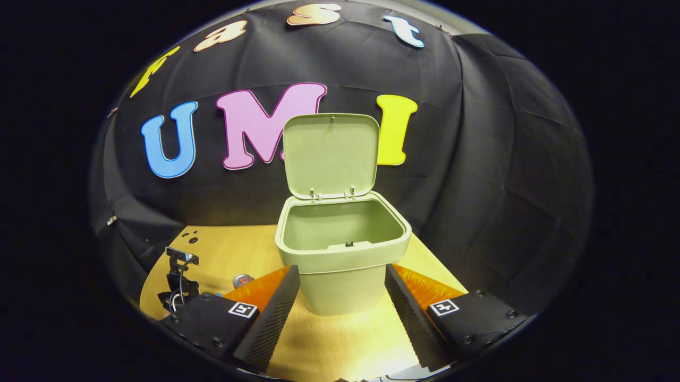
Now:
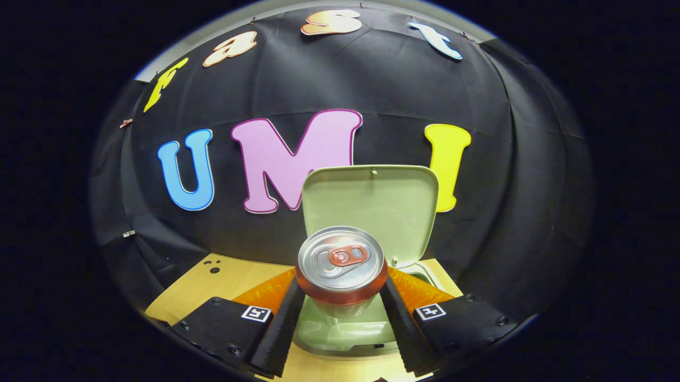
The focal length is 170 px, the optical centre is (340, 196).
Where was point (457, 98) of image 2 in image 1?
[409, 77]
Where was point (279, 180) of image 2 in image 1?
[256, 138]
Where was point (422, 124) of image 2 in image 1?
[375, 94]
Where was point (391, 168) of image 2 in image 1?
[345, 116]
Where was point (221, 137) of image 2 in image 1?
[205, 107]
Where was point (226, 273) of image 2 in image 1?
[204, 242]
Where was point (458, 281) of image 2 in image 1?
[419, 235]
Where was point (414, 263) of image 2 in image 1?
[368, 192]
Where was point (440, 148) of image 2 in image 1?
[389, 113]
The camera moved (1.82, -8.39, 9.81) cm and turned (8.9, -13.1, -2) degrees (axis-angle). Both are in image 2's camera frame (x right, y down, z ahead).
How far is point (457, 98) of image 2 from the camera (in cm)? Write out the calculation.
In image 1: (409, 77)
Lens distortion: too large to triangulate
Depth by eye ≈ 32.2 cm
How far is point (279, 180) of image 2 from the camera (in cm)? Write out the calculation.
In image 1: (256, 138)
Lens distortion: too large to triangulate
Depth by eye ≈ 42.8 cm
